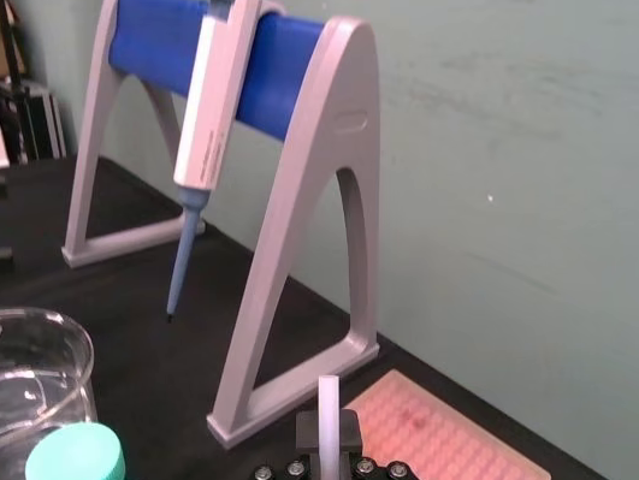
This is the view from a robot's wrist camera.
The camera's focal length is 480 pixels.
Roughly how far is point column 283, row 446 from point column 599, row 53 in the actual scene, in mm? The 3D distance between point column 283, row 446 and point column 599, row 53 comes to 497 mm.
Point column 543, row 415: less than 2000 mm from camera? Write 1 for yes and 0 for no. 1
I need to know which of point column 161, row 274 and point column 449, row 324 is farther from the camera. Of point column 161, row 274 and point column 449, row 324, the more remote from the camera is point column 449, row 324.
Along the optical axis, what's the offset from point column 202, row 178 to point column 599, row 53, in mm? The offset in depth of point column 599, row 53 relative to point column 202, row 178 is 203 mm.
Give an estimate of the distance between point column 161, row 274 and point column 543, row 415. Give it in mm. The segment joining point column 161, row 274 and point column 543, row 415 has a length of 556 mm.
